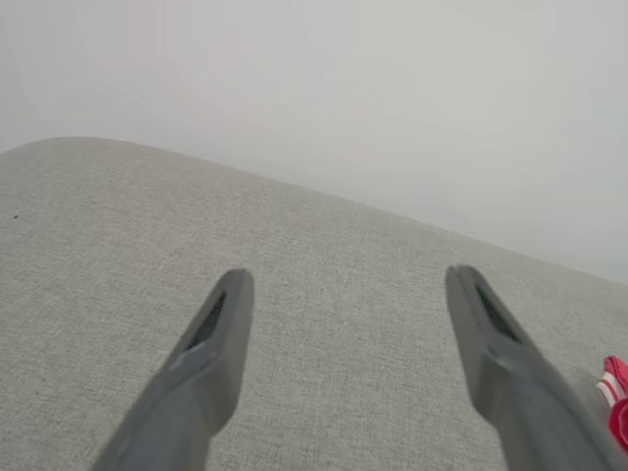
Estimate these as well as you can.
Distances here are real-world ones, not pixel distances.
The Euclidean distance from pixel column 235, row 259 to pixel column 43, row 317 measures 5 inches.
The camera depth at pixel column 43, row 317 is 11 inches.
From the look of it, pixel column 235, row 259 is 14 inches from the camera.
From the lens, pixel column 527, row 85 is about 21 inches away.
The camera sees pixel column 564, row 224 at a depth of 25 inches.
